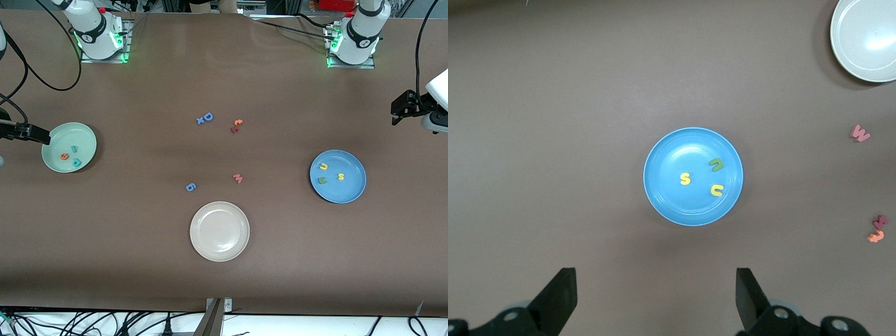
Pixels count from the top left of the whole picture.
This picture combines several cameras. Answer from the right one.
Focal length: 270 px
The blue plate @ (672, 203): how far in front of the fingers, along the direction the hand points in mm?

About 390 millimeters

